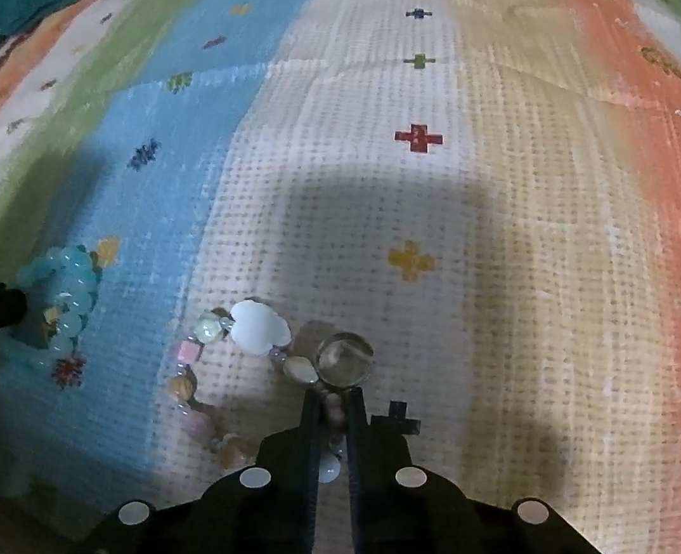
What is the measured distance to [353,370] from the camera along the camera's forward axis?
0.12m

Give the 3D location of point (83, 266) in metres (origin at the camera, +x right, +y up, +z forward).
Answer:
(-0.124, 0.008, 0.159)

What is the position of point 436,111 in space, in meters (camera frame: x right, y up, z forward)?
(0.044, 0.077, 0.165)

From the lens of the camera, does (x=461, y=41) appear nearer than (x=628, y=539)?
No

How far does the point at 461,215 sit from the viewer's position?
141mm

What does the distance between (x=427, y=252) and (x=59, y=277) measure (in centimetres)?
17.2

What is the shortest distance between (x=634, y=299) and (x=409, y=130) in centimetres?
11.7

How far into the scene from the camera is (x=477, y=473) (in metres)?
0.10

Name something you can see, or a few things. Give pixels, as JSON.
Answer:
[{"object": "clear round bead", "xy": [345, 363]}]

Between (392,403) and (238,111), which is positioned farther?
(238,111)

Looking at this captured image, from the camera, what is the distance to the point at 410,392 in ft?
0.38

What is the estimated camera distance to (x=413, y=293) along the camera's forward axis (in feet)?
0.43

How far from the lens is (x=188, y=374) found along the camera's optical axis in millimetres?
129

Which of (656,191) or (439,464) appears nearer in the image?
(439,464)

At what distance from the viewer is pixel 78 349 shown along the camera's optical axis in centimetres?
14.1

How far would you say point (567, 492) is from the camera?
0.10 metres

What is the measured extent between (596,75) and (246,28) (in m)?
0.23

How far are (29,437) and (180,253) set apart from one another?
0.373ft
